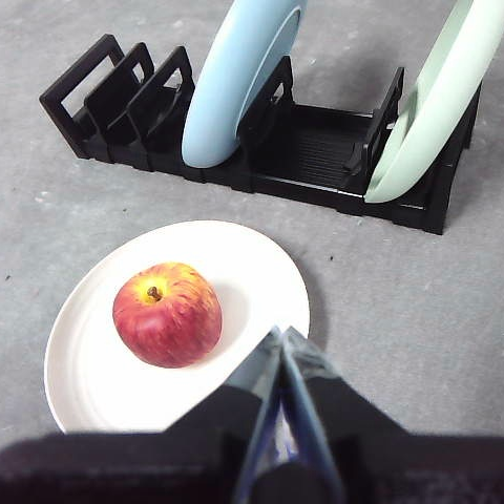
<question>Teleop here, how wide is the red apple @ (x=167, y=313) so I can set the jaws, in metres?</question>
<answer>0.070</answer>
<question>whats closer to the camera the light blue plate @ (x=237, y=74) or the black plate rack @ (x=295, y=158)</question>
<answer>light blue plate</answer>
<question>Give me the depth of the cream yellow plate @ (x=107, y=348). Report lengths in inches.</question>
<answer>14.8</answer>
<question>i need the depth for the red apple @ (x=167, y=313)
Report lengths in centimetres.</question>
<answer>30.9</answer>
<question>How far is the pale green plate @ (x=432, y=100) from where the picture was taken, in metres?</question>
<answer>0.273</answer>
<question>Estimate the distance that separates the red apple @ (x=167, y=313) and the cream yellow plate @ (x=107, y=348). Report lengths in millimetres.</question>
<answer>99</answer>
